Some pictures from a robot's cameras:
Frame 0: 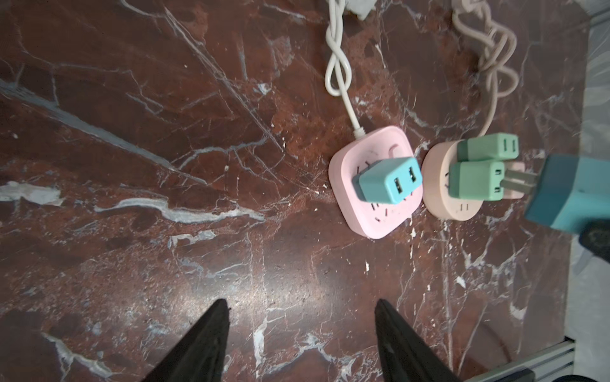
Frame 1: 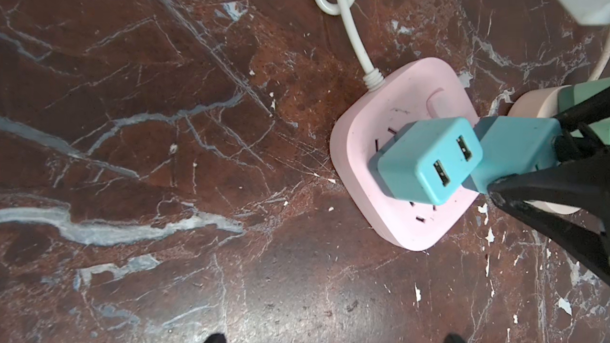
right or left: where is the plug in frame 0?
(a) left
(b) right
(b) right
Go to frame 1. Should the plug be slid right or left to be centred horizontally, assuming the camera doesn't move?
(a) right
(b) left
(b) left
